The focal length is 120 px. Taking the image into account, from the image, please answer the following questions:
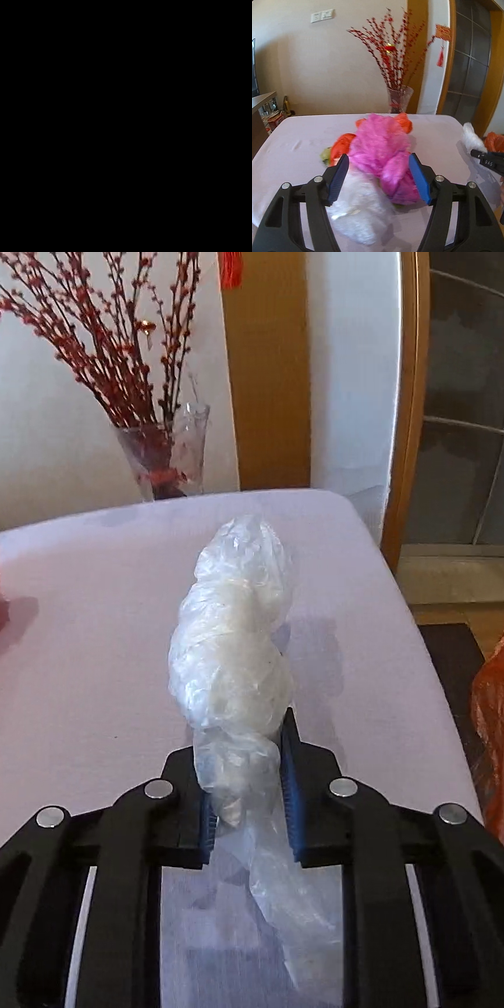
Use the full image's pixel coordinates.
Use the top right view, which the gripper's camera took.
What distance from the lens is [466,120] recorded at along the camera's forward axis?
1452 millimetres

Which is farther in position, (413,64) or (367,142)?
(413,64)

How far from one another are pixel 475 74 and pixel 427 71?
0.930 metres

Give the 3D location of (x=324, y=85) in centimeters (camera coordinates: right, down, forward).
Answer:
(-41.2, -31.5, 81.1)

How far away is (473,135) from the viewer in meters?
0.224

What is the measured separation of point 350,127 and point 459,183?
1.046 feet

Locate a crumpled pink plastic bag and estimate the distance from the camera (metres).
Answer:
(380,147), 0.167 metres

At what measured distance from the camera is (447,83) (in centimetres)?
81.7

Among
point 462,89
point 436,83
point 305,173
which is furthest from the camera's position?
point 462,89

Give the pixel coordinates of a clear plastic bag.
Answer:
[358, 209]

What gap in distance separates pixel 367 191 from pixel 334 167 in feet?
0.216

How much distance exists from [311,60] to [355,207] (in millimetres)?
941

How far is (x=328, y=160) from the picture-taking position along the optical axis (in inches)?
8.48

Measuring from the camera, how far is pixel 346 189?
0.410 ft

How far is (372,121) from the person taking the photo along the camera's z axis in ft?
0.673

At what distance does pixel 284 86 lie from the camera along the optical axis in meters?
0.761

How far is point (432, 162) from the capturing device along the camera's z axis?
0.241m

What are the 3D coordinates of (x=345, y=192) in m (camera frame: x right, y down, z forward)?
(-0.039, 0.079, 0.123)
